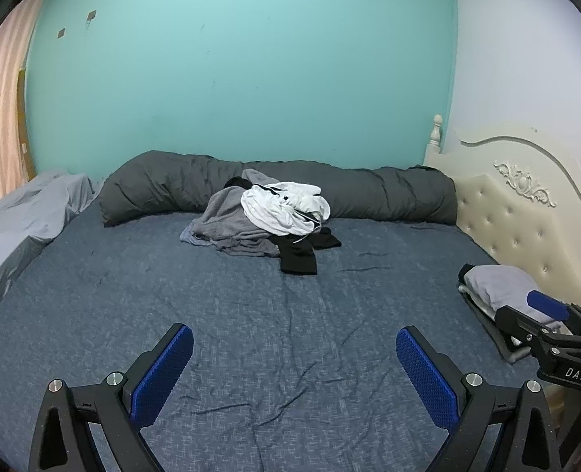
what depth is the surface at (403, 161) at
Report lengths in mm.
1133 mm.
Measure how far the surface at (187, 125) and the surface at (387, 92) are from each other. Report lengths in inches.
The distance is about 39.0 in.
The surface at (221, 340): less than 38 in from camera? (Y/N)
Y.
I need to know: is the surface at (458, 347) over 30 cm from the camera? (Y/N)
Y.
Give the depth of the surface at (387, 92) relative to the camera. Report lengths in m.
It's roughly 0.980 m from the lens.
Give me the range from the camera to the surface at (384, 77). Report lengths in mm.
Estimated at 943 mm.
